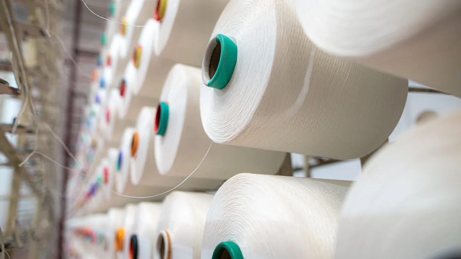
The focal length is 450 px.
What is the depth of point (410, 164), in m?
0.342
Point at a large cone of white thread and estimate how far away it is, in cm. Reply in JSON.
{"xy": [274, 216], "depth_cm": 48.0}
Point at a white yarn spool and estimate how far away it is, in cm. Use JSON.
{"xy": [195, 139], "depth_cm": 71.9}
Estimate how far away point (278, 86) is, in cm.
49.4
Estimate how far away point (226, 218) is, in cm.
54.6
